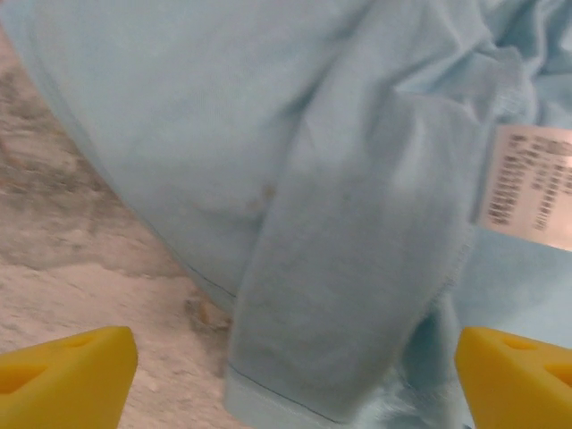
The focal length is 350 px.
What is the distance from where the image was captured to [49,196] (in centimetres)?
15.8

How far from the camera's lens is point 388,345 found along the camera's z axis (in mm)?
114

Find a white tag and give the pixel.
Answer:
(527, 183)

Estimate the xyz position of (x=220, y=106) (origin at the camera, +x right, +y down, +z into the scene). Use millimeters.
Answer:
(-27, -41, 132)

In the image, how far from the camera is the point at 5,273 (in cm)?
15.0

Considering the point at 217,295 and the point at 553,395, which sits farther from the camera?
the point at 217,295

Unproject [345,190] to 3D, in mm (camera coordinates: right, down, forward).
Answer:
(19, -8, 118)

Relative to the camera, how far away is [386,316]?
0.374 feet

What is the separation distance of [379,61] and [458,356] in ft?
0.331

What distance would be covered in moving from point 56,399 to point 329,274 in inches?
3.09

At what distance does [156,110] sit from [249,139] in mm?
36

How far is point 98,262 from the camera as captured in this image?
155mm

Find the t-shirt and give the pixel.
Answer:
[268, 134]

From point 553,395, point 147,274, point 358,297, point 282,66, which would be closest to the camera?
point 553,395

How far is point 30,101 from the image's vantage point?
0.542 ft

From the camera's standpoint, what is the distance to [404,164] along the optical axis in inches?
4.47

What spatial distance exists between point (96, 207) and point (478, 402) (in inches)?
6.34

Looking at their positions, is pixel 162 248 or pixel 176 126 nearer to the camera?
pixel 176 126

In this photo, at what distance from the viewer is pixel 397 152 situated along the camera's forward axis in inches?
4.54
